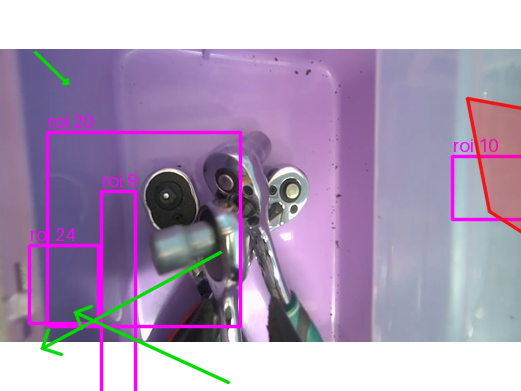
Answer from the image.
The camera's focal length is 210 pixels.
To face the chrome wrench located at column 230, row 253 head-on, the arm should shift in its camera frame up.
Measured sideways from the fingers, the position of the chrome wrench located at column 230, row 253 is 0.3 cm left.
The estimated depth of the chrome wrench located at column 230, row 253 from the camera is 8.3 cm.
